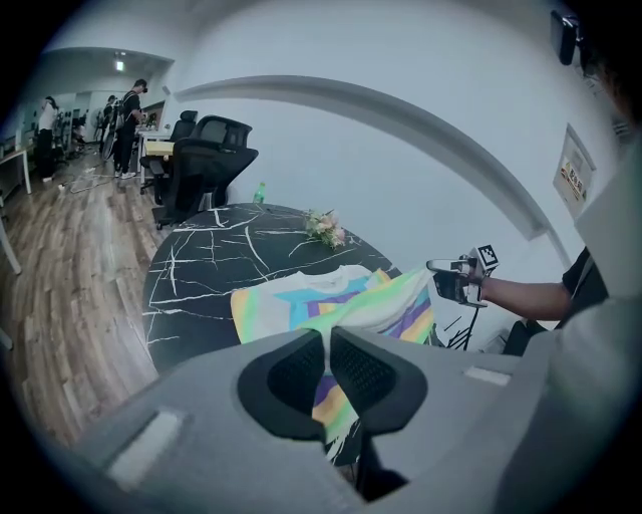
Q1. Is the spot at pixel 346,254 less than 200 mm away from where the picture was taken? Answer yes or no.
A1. no

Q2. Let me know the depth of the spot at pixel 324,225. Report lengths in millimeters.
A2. 513 mm

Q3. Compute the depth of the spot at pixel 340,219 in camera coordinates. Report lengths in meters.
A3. 1.048 m

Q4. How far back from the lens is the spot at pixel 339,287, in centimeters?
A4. 36.8 cm

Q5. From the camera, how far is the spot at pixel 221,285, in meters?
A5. 0.235 m

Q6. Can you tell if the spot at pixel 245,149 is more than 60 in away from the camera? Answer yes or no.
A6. no

